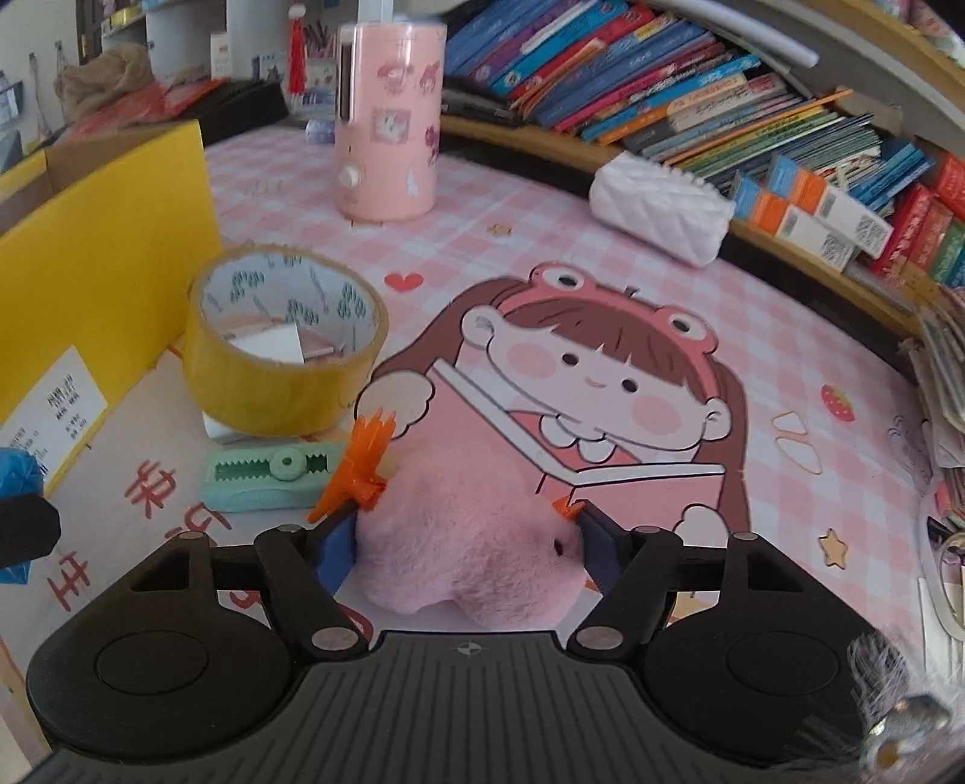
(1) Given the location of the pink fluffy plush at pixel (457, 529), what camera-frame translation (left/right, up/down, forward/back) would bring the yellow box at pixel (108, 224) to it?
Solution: right: 166 millimetres, then down: 115 millimetres, then back: 41 millimetres
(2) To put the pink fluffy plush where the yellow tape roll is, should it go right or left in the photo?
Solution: left
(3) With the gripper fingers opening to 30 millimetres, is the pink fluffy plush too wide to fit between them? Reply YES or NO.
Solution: YES
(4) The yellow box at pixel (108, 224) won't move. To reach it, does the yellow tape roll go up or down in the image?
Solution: up
